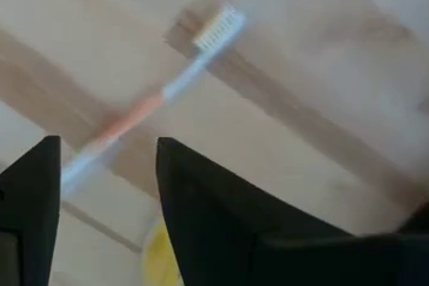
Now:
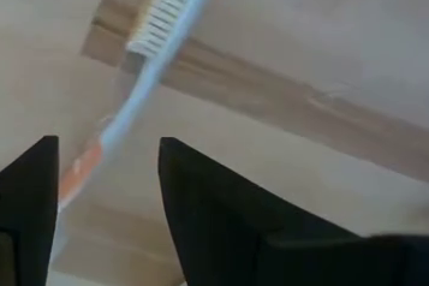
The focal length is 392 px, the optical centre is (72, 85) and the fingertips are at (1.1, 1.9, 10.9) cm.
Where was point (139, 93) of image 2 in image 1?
[192, 70]
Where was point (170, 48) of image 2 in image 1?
[217, 50]
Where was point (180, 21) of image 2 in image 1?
[227, 36]
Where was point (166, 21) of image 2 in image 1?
[219, 33]
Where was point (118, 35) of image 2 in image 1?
[187, 33]
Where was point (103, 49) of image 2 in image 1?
[176, 39]
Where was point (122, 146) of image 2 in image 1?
[173, 99]
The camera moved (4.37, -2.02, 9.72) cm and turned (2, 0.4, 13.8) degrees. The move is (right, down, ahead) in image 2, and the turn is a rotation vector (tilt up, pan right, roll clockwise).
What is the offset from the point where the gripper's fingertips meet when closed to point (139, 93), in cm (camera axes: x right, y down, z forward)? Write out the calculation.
In image 1: (192, 70)
Lens distortion: small
Without the rotation = (192, 70) rotated by (-2, -0.4, -13.8) degrees = (183, 56)
Disparity in x = 183 - 139 = 44 px
Pixels from centre = 183 - 72 = 111 px
Depth = (focal length * move right - pixels from centre * move ahead) / disparity = (392 * 4.37 - 111 * 9.72) / 44 = (1713.04 - 1078.92) / 44 = 634.12 / 44 = 14.4 cm
Right of the camera = (x - centre x) * depth / focal length = (139 - 72) * 14.4 / 392 = 2.5 cm
Down from the camera = (y - centre y) * depth / focal length = (93 - 85) * 14.4 / 392 = 0.3 cm
Offset = (right, down, depth) - fingertips = (2.5, 0.3, 14.4) - (1.1, 1.9, 10.9) = (1.4, -1.6, 3.5) cm
Would the fingertips close on that exact spot? no
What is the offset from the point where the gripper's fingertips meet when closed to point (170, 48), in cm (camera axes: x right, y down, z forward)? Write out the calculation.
In image 1: (217, 50)
Lens distortion: small
Without the rotation = (217, 50) rotated by (-2, -0.4, -13.8) degrees = (203, 31)
Disparity in x = 203 - 170 = 33 px
Pixels from centre = 203 - 72 = 131 px
Depth = (focal length * move right - pixels from centre * move ahead) / disparity = (392 * 4.37 - 131 * 9.72) / 33 = (1713.04 - 1273.32) / 33 = 439.72 / 33 = 13.3 cm
Right of the camera = (x - centre x) * depth / focal length = (170 - 72) * 13.3 / 392 = 3.3 cm
Down from the camera = (y - centre y) * depth / focal length = (48 - 85) * 13.3 / 392 = -1.3 cm
Offset = (right, down, depth) - fingertips = (3.3, -1.3, 13.3) - (1.1, 1.9, 10.9) = (2.2, -3.2, 2.4) cm
Would the fingertips close on that exact spot? no
